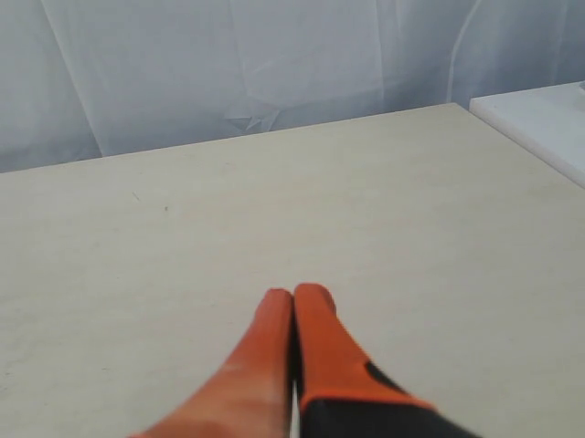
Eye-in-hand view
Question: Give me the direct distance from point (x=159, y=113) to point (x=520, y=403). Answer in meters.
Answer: About 0.578 m

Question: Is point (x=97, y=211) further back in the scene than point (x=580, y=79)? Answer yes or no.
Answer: No

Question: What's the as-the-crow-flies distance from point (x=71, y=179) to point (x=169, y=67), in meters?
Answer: About 0.204 m

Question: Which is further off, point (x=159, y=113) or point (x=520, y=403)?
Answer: Point (x=159, y=113)

